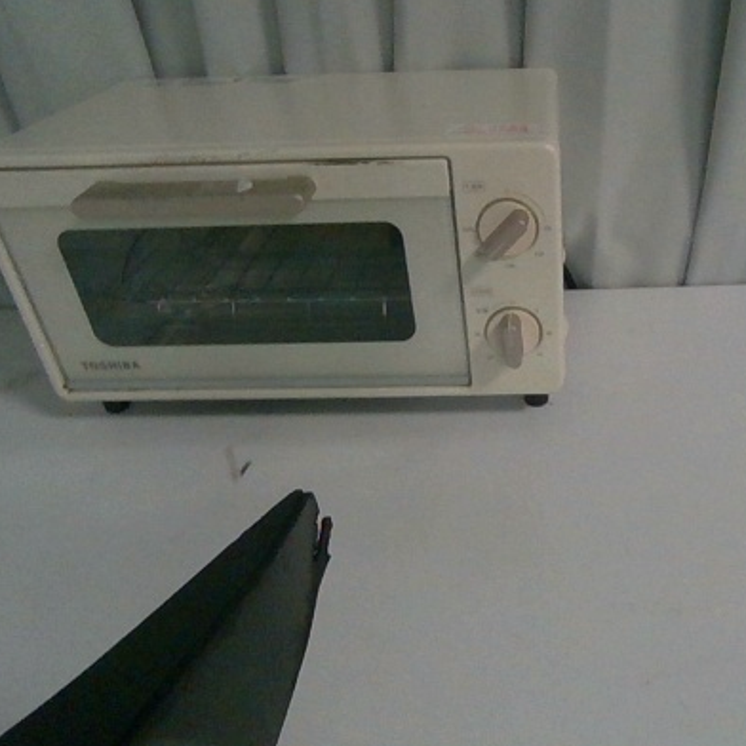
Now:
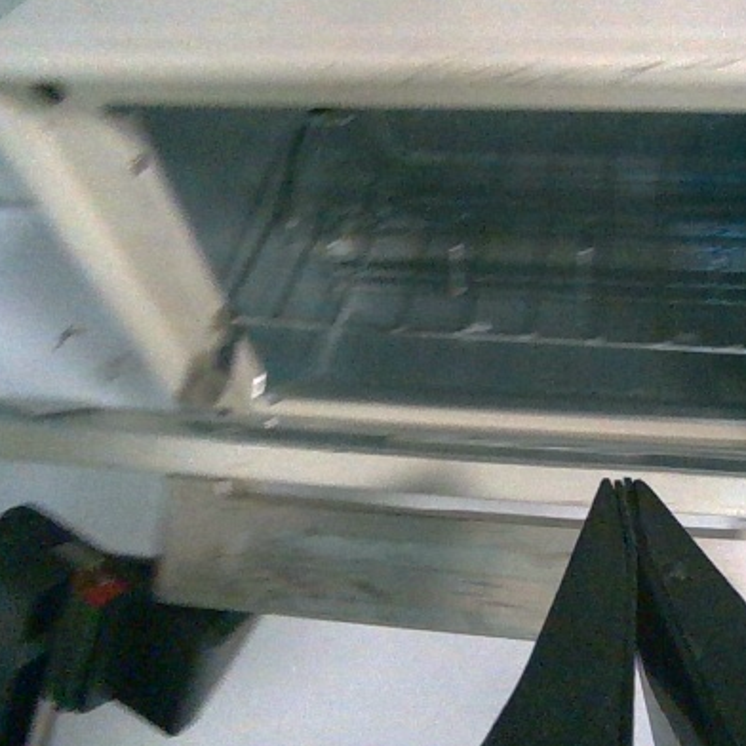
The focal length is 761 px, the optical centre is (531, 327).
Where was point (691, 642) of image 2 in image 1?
on the gripper
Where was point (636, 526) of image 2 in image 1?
on the gripper
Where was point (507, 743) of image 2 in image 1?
on the gripper
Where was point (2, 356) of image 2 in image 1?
out of view
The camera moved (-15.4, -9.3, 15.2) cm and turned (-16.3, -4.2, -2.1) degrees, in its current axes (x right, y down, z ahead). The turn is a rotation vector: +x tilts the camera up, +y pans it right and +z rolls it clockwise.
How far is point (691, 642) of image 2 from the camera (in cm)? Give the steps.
Match in image 1: it moves with the camera, so can't triangulate
Depth ≈ 7.0 cm
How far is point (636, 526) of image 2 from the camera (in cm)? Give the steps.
Match in image 1: it moves with the camera, so can't triangulate
Depth ≈ 8.7 cm
